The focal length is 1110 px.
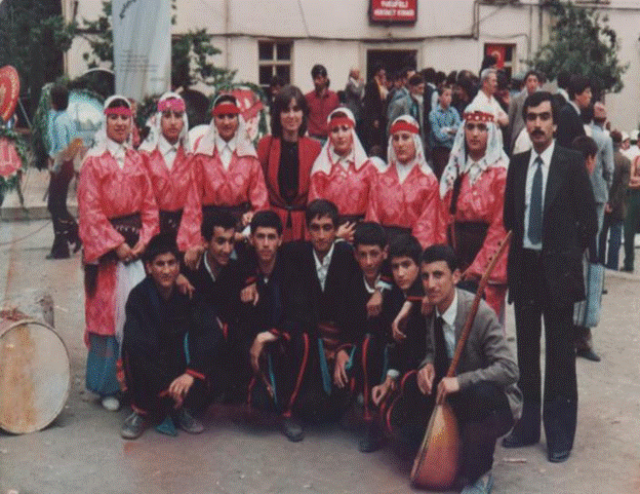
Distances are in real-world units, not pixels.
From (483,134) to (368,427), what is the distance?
1.76 m

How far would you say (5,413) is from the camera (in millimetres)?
5820

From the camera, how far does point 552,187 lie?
5.47 meters

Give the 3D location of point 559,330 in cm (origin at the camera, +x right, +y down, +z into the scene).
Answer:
(120, 41, 556)

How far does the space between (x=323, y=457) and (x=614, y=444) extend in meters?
1.56

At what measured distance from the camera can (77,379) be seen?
22.9 feet

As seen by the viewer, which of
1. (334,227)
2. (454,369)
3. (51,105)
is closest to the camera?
(454,369)

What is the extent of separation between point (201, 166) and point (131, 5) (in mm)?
7152

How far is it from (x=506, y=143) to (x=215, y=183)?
4950mm

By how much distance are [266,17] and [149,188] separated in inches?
566

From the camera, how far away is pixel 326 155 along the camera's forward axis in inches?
263

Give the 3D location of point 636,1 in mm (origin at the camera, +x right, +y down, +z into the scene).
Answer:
(6464, -5008, 22750)

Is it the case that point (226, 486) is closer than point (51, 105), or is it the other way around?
point (226, 486)

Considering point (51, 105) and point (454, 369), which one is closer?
point (454, 369)

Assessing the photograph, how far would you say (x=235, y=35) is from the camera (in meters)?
20.0

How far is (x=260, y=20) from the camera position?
2019 cm

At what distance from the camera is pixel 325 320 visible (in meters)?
6.08

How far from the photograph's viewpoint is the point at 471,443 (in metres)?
5.09

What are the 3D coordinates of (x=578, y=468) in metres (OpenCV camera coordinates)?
(1.28, 1.10, 5.52)

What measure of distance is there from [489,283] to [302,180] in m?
1.38

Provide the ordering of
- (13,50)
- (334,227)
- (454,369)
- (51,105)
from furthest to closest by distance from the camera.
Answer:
(13,50)
(51,105)
(334,227)
(454,369)

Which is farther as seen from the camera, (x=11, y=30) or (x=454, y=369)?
(x=11, y=30)

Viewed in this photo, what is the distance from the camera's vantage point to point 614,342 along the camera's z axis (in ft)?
26.2
